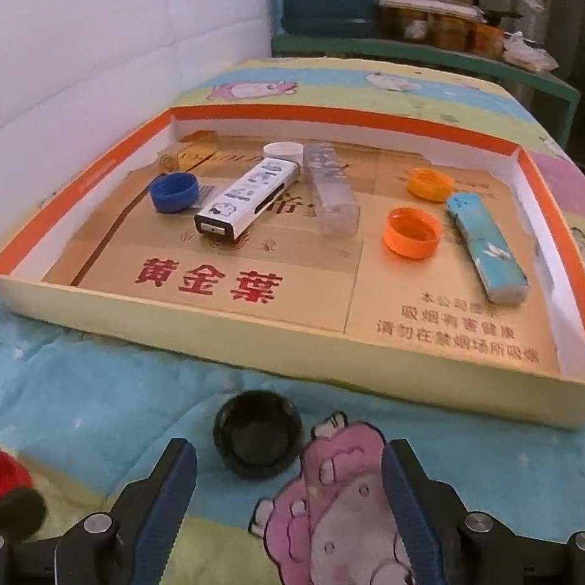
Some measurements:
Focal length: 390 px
The black cap at pixel (256, 432) and the white box at pixel (246, 198) sit about five inches from each other.
Going straight from the shallow orange-rimmed cardboard tray at pixel (299, 348) to the blue cap at pixel (173, 192) covers six inches.
Measured from the camera, the closer of the blue cap at pixel (173, 192) and the black cap at pixel (256, 432) is the black cap.
Relative to the camera, the light blue pack sits at a depth of seven inches.
